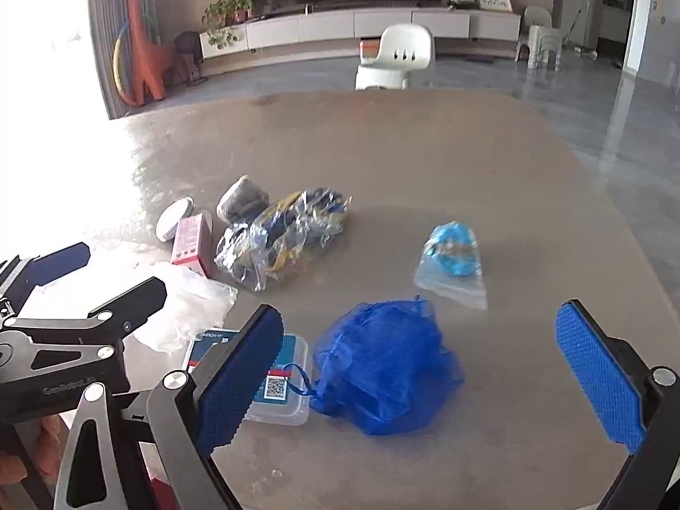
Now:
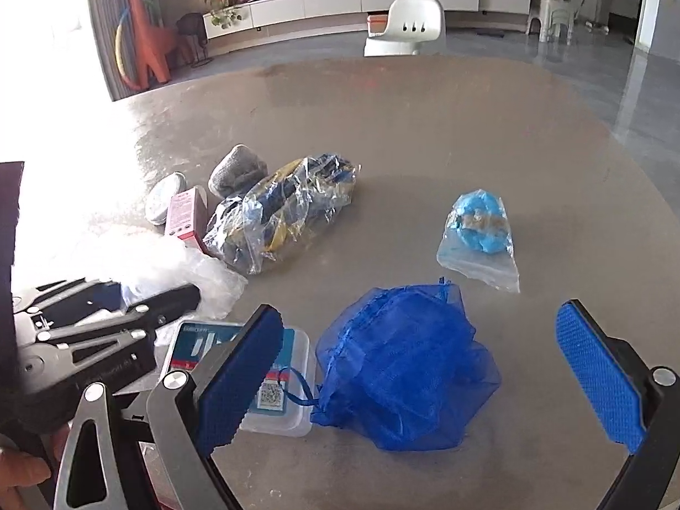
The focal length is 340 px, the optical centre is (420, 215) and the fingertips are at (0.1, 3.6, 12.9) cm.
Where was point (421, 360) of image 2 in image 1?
[398, 358]
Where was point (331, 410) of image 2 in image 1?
[325, 400]
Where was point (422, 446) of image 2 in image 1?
[399, 429]
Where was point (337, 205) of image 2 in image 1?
[331, 233]
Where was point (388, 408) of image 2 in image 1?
[370, 394]
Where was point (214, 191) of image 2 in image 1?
[222, 217]
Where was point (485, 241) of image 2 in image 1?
[457, 265]
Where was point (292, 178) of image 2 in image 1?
[293, 209]
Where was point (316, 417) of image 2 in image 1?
[314, 404]
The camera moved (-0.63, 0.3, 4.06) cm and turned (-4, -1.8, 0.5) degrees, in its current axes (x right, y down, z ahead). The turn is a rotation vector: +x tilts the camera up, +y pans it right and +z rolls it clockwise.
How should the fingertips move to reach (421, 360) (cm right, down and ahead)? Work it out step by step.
In image 1: (398, 358)
Lens distortion: small
Corrected for the turn = (398, 358) rotated by (4, 1.8, -0.5) degrees = (410, 331)
Disparity in y = 331 - 360 = -29 px
Pixels from centre = 331 - 215 = 116 px
Depth = (focal length * move down - pixels from centre * move ahead) / disparity = (340 * 0.3 - 116 * 4.06) / (-29) = (102 - 470.96) / (-29) = -368.96 / (-29) = 12.7 cm
Right of the camera ≈ 0.0 cm
Down from the camera ≈ 5.8 cm
From the fingertips = (right, down, depth) - fingertips = (0.0, 5.8, 12.7) - (0.1, 3.6, 12.9) = (-0.1, 2.2, -0.2) cm
Would the fingertips close on that exact spot? no
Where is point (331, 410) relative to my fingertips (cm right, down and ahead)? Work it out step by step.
In image 1: (325, 400)
Lens distortion: large, but it has little effect on this depth
Corrected for the turn = (325, 400) rotated by (4, 1.8, -0.5) degrees = (341, 370)
Disparity in y = 370 - 410 = -40 px
Pixels from centre = 370 - 215 = 155 px
Depth = (focal length * move down - pixels from centre * move ahead) / disparity = (340 * 0.3 - 155 * 4.06) / (-40) = (102 - 629.3) / (-40) = -527.3 / (-40) = 13.2 cm
Right of the camera ≈ -4.1 cm
Down from the camera ≈ 8.9 cm
From the fingertips = (right, down, depth) - fingertips = (-4.1, 8.9, 13.2) - (0.1, 3.6, 12.9) = (-4.2, 5.3, 0.3) cm
Would the fingertips close on that exact spot? no
